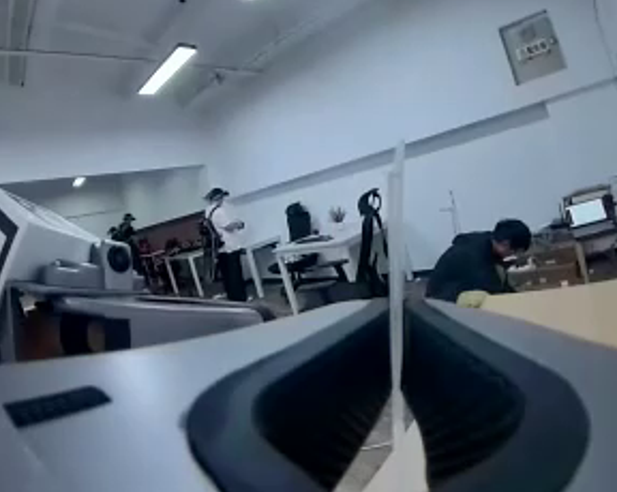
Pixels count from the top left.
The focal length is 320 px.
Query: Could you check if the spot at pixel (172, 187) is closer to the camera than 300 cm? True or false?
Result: false
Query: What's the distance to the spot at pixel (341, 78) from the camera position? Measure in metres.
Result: It's roughly 3.303 m from the lens.
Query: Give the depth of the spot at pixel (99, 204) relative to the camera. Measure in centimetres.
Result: It's 579.6 cm away.
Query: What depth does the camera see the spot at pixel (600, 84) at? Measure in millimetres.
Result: Roughly 1638 mm.
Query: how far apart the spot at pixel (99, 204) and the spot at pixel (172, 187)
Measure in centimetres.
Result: roughly 140.0 cm
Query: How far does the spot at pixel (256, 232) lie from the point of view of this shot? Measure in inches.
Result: About 214.4 in.
